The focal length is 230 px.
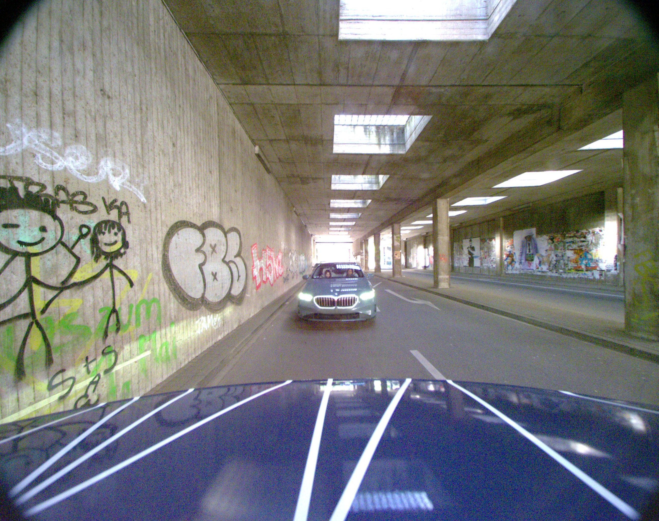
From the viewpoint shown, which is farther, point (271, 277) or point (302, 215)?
point (302, 215)

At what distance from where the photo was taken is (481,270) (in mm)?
20349

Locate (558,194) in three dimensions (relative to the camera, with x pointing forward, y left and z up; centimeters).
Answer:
(1271, -1251, 374)

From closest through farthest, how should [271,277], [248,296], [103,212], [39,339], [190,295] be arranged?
[39,339], [103,212], [190,295], [248,296], [271,277]

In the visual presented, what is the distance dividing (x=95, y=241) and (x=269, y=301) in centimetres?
626

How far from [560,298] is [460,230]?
1607cm

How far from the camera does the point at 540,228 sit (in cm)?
1456

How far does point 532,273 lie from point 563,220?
12.4 ft

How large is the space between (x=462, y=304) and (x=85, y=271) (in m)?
8.71

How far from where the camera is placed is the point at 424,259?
3188cm

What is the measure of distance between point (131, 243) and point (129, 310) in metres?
0.73

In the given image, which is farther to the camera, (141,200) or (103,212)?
(141,200)

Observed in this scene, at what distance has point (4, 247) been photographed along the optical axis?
5.02 ft

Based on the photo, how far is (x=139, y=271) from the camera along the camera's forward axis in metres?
2.63

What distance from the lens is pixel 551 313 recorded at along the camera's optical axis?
616 centimetres

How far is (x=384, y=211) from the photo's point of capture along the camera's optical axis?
51.4 ft

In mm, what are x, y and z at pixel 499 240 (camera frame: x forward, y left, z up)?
(17771, -12944, 1755)

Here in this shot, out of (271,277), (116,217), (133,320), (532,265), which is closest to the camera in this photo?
(116,217)

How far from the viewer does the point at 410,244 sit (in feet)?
124

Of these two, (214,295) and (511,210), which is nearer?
(214,295)

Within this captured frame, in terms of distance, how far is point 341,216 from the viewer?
61.0 feet

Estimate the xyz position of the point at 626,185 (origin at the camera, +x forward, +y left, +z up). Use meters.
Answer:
(3.80, -4.86, 1.28)

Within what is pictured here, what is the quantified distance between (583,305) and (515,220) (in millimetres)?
11233
